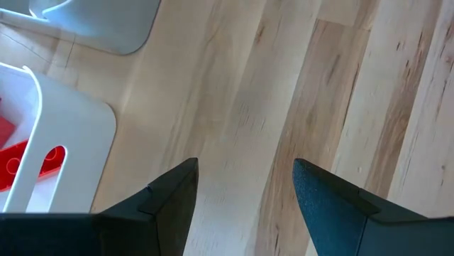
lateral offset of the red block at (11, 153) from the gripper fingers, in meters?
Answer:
0.183 meters left
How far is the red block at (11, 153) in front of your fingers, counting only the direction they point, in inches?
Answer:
2.6 inches
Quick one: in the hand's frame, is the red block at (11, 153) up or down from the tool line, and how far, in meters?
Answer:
0.024 meters down
